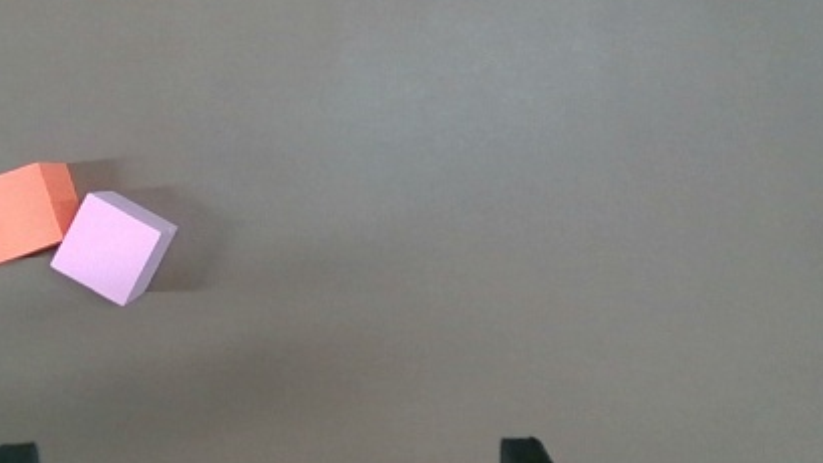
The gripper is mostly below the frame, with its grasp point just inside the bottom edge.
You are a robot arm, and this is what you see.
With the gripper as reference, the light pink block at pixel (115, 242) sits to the left.
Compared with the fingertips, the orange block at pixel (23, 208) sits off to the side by 8 inches to the left.
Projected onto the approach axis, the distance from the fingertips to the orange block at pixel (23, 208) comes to 15 inches.
